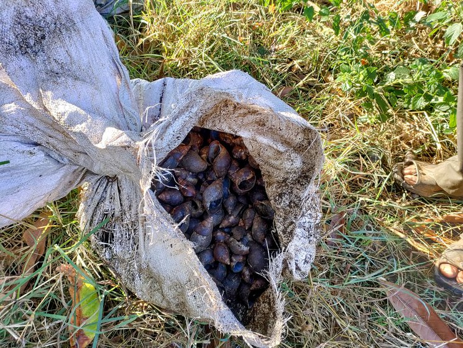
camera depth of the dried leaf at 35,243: 108.1 centimetres
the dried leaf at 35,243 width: 4.9 centimetres
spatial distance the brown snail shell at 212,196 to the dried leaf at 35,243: 38.5 centimetres
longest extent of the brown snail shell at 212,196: 6.9 centimetres
